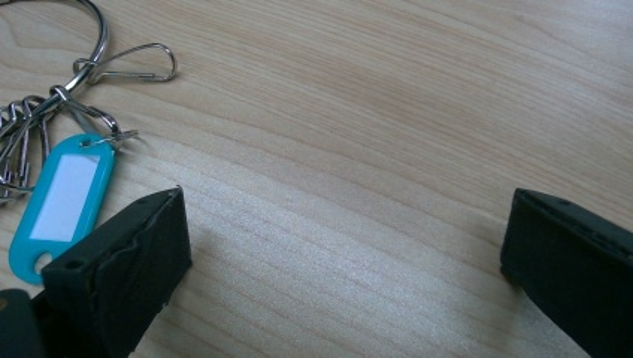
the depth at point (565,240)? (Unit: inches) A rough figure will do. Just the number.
3
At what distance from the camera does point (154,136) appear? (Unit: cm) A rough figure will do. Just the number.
12
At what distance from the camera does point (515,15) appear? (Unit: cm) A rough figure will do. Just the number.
15
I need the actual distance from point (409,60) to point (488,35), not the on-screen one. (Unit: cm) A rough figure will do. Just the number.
4
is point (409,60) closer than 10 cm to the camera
no
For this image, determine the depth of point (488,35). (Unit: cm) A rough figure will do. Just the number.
14
